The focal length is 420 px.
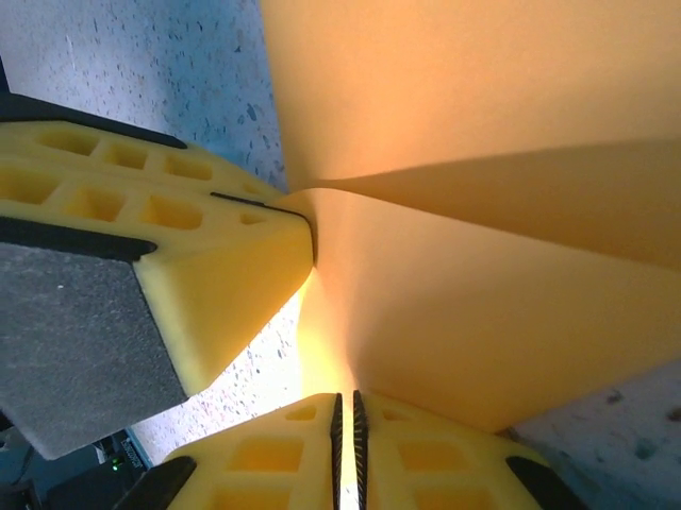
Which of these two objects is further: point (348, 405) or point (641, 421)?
point (348, 405)

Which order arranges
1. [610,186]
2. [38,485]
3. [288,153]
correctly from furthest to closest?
1. [38,485]
2. [288,153]
3. [610,186]

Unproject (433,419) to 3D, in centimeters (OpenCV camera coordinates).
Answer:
(1.6, 2.9, 7.5)

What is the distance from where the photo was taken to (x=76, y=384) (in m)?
0.07

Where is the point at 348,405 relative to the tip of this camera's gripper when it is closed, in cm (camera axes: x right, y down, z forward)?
(0.0, 0.0, 0.7)

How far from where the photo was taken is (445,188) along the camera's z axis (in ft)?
0.22

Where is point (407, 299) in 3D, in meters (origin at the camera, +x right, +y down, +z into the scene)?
(0.012, 0.007, 0.077)

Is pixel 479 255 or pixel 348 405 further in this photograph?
pixel 348 405

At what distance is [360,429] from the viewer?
0.08 m

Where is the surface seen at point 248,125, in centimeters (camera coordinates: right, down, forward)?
(-2.5, -3.5, 11.0)

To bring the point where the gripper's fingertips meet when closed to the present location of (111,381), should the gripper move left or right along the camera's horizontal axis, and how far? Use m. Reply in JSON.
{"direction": "left", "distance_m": 0.042}

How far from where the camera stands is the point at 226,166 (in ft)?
0.32

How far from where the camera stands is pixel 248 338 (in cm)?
8.5

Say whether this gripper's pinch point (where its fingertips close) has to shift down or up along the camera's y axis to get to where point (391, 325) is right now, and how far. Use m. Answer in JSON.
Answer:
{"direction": "up", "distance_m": 0.022}

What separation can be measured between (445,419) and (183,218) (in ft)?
0.20

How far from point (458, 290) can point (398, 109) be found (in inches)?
1.27

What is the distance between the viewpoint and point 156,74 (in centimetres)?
14.7

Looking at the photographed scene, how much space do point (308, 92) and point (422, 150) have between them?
0.103 feet

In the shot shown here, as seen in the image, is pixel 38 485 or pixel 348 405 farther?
pixel 38 485

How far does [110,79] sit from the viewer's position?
18.8cm

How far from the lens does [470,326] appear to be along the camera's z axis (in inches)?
2.68

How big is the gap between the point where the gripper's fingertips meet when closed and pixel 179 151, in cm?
7.2

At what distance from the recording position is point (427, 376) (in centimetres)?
7.7

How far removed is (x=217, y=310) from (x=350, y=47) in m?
0.05

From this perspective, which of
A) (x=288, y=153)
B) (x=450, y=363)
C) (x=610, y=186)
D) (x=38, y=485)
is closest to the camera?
(x=610, y=186)

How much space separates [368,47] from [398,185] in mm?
25

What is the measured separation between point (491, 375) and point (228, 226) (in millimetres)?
53
